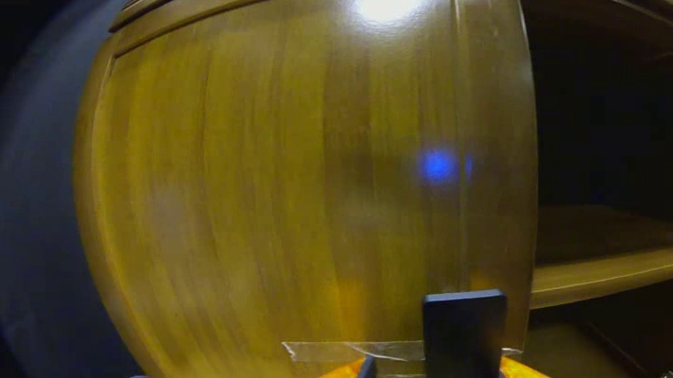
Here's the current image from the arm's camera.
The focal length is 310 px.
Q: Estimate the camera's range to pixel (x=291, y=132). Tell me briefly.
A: Measured from the camera, pixel (x=291, y=132) is 121 mm away.
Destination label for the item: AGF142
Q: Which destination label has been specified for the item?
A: AGF142
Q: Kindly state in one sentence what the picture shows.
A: The picture shows a close, wide-angle view of a shiny wooden cabinet panel beside a dark, open shelved compartment, with a dark rectangular object and orange parts at the bottom.
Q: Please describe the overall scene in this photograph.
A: A glossy brown wooden panel, resembling a cabinet door, fills most of the view, with a bright white reflection near the top and a blue spot of light on its surface. To the right is a dark open compartment with wooden shelving, and the left edge of the view is dark. At the bottom, a dark rectangular object and orange parts appear in front of the panel, near a strip of clear, shiny material resembling tape.
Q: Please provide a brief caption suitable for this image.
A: Glossy wooden cabinet seen up close
